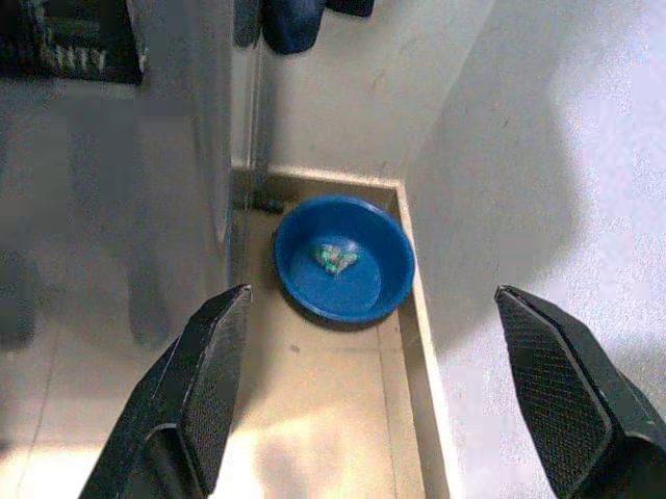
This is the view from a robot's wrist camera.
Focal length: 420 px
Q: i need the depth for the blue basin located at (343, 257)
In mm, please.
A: 870 mm
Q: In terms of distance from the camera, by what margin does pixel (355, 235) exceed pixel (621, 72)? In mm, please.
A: 516 mm
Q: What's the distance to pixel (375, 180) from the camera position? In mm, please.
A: 904 mm
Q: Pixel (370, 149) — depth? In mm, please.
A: 842 mm
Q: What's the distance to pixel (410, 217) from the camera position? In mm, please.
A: 794 mm
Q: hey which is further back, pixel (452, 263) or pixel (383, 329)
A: Pixel (383, 329)
